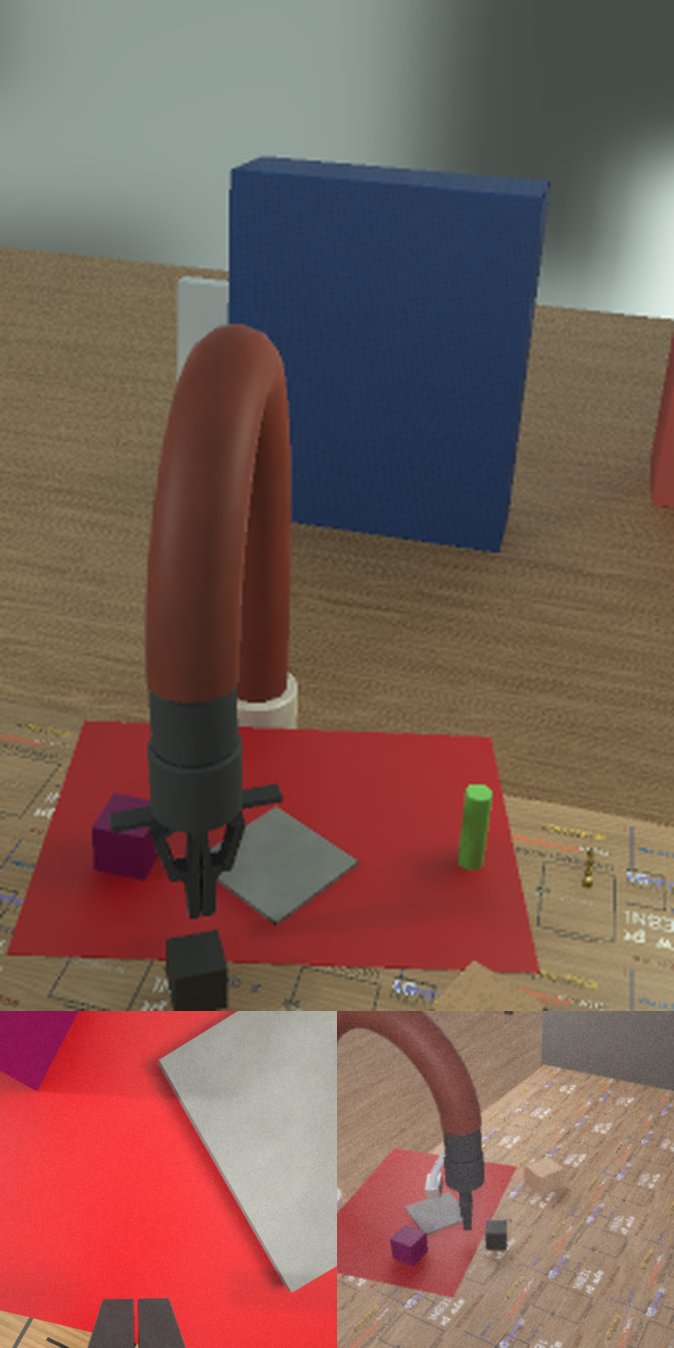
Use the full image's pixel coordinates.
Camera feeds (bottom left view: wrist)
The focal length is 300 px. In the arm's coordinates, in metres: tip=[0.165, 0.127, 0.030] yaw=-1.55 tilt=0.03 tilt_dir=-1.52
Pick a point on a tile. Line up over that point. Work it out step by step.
Tile: pixel (283, 1128)
Going straight down, the gripper lands at: (133, 1280)
Gap right in the picture ≈ 0.056 m
Gap up in the picture ≈ 0.059 m
Picture right, in the arm's axes = (cos(yaw), sin(yaw)) = (cos(-1.55), sin(-1.55)) = (0.021, -1.000)
Picture up, in the arm's axes = (-sin(yaw), cos(yaw)) = (1.000, 0.021)
Move = gap right × picture right + gap up × picture up = 0.056 × (0.021, -1.000) + 0.059 × (1.000, 0.021) = (0.060, -0.055) m
New position = tip + move = (0.165, 0.127) + (0.060, -0.055) = (0.225, 0.072) m
Length of the move = √(0.060² + (-0.055)²) = 0.081 m
Lined up to begin with (within 0.02 m)? 0.081 ≥ 0.02, so no
